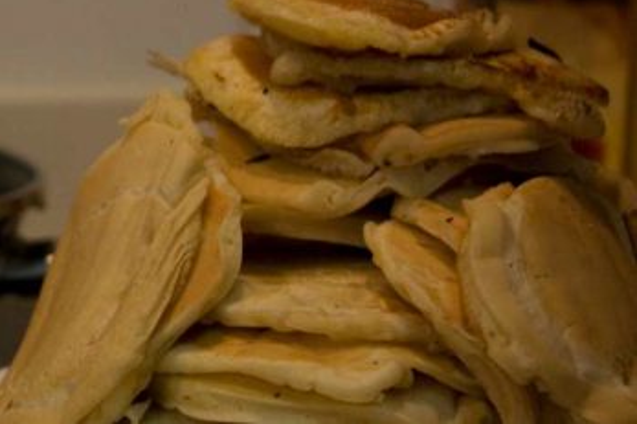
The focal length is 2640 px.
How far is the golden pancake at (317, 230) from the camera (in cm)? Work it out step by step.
Edge pixels: (243, 218), (362, 232)
Real size ≈ 3.6 cm
Size in pixels = √((362 - 243)² + (232 - 218)²) = 120 px
Distance from the camera = focal length × real size / size in pixels = 2640 × 3.6 / 120 = 79.2 cm
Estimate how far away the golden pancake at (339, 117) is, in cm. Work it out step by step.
Edge pixels: (201, 45), (479, 113)
Real size ≈ 8.3 cm
Size in pixels = √((479 - 201)² + (113 - 45)²) = 286 px
Distance from the camera = focal length × real size / size in pixels = 2640 × 8.3 / 286 = 76.6 cm
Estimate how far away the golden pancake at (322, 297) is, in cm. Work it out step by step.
Edge pixels: (209, 318), (436, 337)
Real size ≈ 6.6 cm
Size in pixels = √((436 - 209)² + (337 - 318)²) = 228 px
Distance from the camera = focal length × real size / size in pixels = 2640 × 6.6 / 228 = 76.4 cm
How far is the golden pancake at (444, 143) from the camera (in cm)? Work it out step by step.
Edge pixels: (359, 150), (548, 129)
Real size ≈ 5.5 cm
Size in pixels = √((548 - 359)² + (150 - 129)²) = 190 px
Distance from the camera = focal length × real size / size in pixels = 2640 × 5.5 / 190 = 76.4 cm
